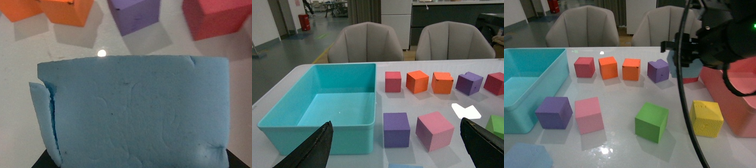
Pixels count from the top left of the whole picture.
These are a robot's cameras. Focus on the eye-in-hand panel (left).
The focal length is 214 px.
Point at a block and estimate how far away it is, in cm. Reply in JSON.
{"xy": [143, 123], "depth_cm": 6.7}
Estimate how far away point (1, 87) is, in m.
0.330
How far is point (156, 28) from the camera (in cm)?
31.7
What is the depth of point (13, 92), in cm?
32.2
